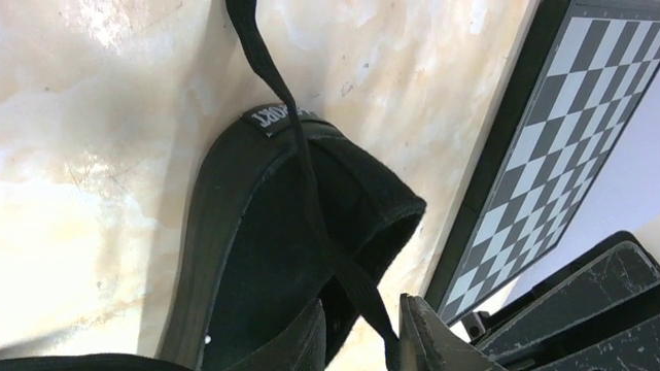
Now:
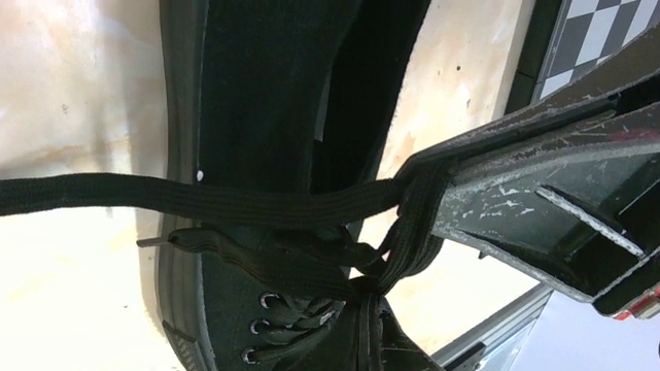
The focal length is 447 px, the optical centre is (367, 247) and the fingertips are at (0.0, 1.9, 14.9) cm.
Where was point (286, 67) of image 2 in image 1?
[294, 274]
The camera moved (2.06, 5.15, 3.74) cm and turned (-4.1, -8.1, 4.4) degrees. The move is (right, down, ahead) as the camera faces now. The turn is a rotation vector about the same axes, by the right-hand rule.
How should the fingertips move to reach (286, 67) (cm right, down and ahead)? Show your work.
In image 1: (294, 274)
Lens distortion: small
With the camera's turn undone = (294, 274) rotated by (4.1, 8.1, -4.4) degrees = (359, 245)
Parallax in y = 245 - 67 = 178 px
Pixels from centre = 245 - 247 = -2 px
Depth = (focal length × move down - pixels from centre × move ahead) / parallax = (447 × 5.15 - (-2) × 3.74) / 178 = (2302.05 - (-7.48)) / 178 = 2309.53 / 178 = 13.0 cm
Right of the camera = (x - centre x) × depth / focal length = (286 - 367) × 13.0 / 447 = -2.4 cm
Down from the camera = (y - centre y) × depth / focal length = (67 - 247) × 13.0 / 447 = -5.2 cm
From the fingertips = (right, down, depth) - fingertips = (-2.4, -5.2, 13.0) - (0.0, 1.9, 14.9) = (-2.4, -7.1, -1.9) cm
If I closed now, would that point be between the fingertips? no
